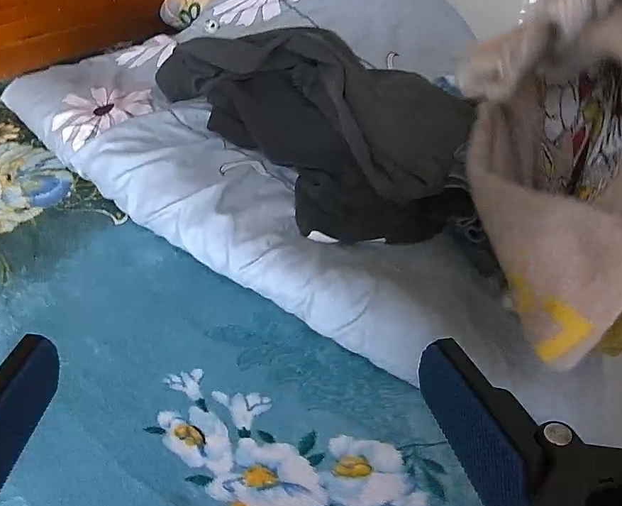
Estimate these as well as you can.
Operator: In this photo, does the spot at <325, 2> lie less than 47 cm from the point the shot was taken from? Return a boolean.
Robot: false
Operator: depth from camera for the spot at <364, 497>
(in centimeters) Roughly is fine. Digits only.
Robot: 32
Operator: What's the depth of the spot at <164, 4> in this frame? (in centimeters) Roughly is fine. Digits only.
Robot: 93
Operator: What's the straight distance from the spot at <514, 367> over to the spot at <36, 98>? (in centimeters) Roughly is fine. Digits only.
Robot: 73
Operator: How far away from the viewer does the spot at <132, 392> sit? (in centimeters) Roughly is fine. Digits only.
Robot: 35
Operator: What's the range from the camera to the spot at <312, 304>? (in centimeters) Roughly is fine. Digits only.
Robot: 42
